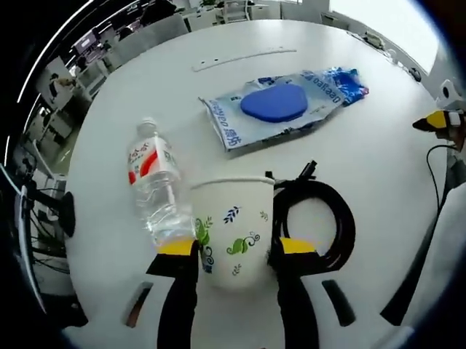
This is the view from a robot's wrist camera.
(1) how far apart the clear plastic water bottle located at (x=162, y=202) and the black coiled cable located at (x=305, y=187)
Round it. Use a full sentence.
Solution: The 3D distance between the clear plastic water bottle located at (x=162, y=202) and the black coiled cable located at (x=305, y=187) comes to 14 centimetres.
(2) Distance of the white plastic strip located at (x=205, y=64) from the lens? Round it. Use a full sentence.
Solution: Relative to the camera, the white plastic strip located at (x=205, y=64) sits at a depth of 31 centimetres.
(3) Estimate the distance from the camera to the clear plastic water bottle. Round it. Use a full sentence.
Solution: The distance between the camera and the clear plastic water bottle comes out to 13 centimetres.
